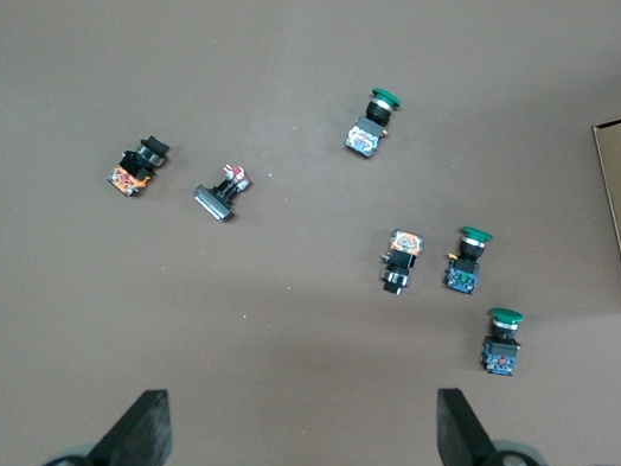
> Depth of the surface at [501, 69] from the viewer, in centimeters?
The distance between the lens and the surface at [501, 69] is 56.5 centimeters.
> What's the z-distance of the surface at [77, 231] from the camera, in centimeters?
Measured from the camera, the surface at [77, 231] is 60.6 centimeters away.
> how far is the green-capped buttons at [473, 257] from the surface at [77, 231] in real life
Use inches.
The distance of the surface at [77, 231] from the green-capped buttons at [473, 257] is about 19.9 inches.
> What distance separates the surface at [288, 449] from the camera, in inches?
The surface at [288, 449] appears at a camera distance of 23.8 inches.
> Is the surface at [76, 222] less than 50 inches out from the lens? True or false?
True.
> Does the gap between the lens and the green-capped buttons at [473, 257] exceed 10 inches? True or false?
True.
